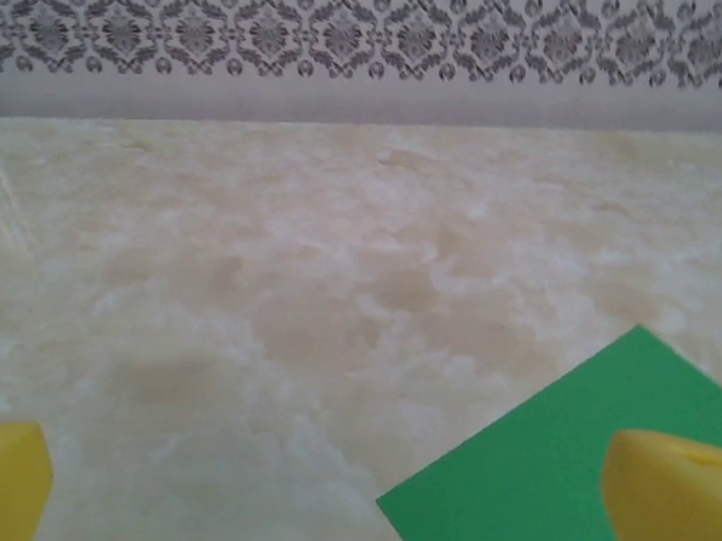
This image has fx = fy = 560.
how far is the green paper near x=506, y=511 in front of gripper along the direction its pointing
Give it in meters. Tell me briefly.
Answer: 0.099m from the fingertips.
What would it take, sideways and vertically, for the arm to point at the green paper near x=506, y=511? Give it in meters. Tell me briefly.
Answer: 0.079m right and 0.137m down.
